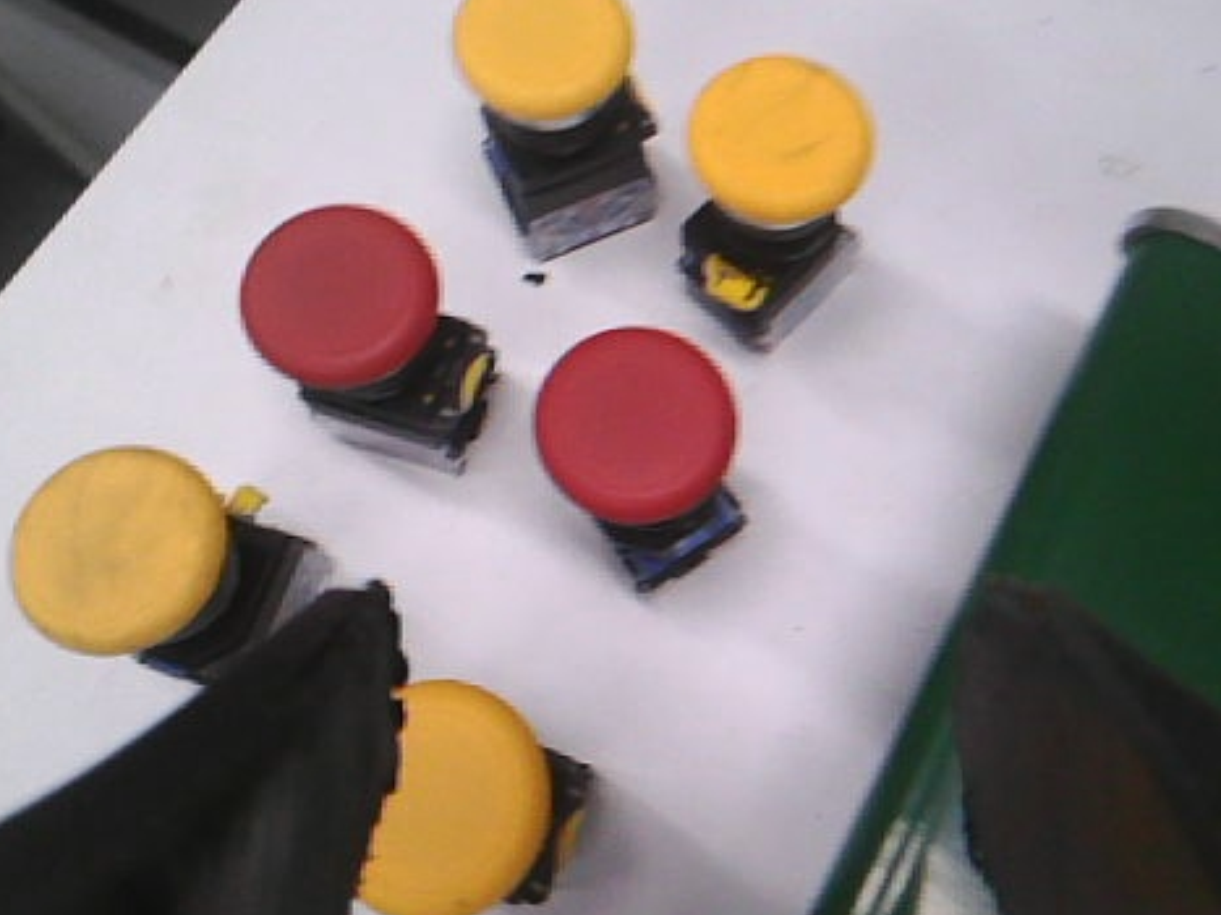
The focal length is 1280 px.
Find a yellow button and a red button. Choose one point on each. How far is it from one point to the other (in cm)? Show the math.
Yellow button: pixel (118, 545), depth ≈ 22.9 cm
Red button: pixel (636, 414), depth ≈ 23.6 cm
Offset in the image plane ≈ 9.5 cm
Depth offset = 23.6 - 22.9 = 0.7 cm
Distance = √(offset in the image plane² + depth offset²) = √(9.5² + 0.7²) = 9.5 cm
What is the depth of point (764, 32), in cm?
35.2
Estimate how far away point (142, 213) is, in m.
0.34
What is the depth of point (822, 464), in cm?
31.0
